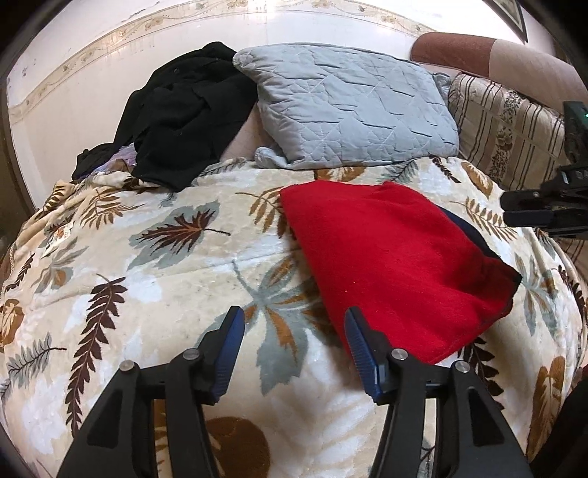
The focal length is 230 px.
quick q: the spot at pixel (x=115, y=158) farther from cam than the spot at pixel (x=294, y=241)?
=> Yes.
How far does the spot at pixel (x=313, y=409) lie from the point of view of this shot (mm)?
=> 139 mm.
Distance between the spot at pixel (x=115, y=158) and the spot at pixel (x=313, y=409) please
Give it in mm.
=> 725 mm.
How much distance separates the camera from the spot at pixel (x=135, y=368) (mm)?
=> 61 mm.
